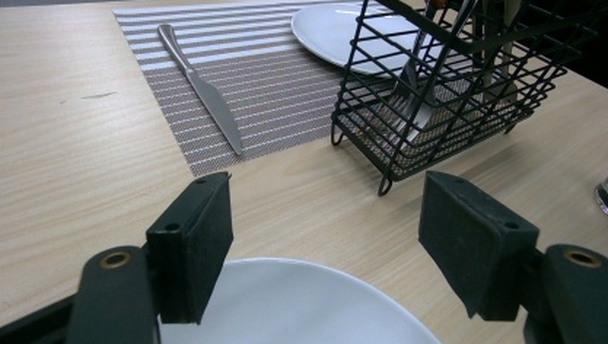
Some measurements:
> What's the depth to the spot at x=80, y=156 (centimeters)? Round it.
23 cm.
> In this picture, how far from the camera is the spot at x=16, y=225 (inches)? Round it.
7 in.
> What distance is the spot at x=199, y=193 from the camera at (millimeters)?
86 mm.
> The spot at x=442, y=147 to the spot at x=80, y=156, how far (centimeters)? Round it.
27 cm.
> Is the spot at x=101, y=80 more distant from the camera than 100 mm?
Yes.
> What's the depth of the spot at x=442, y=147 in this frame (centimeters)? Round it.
23 cm.
